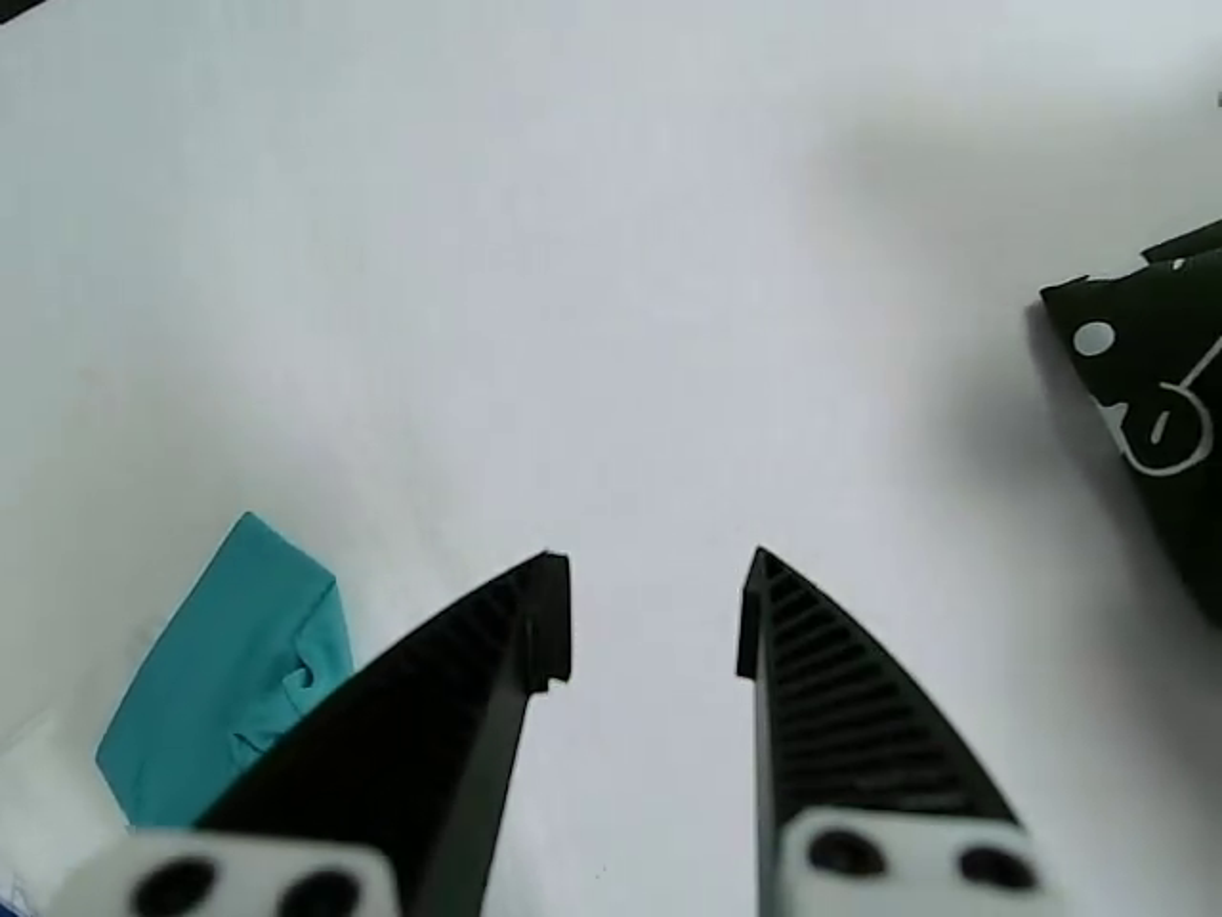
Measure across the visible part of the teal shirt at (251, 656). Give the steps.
True size ≈ 11.9 cm
Edge pixels: (132, 824), (317, 564)
Apparent size = sqrt((317 - 132)^2 + (824 - 564)^2) = 319 px
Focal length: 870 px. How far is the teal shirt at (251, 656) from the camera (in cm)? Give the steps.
Depth = focal length * true size / apparent size = 870 * 11.9 / 319 = 32.5 cm
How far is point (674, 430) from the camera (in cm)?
29.0
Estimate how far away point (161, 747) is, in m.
0.318
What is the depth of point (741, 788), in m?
0.286
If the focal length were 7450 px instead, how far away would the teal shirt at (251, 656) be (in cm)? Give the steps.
Depth = focal length * true size / apparent size = 7450 * 11.9 / 319 = 277.9 cm
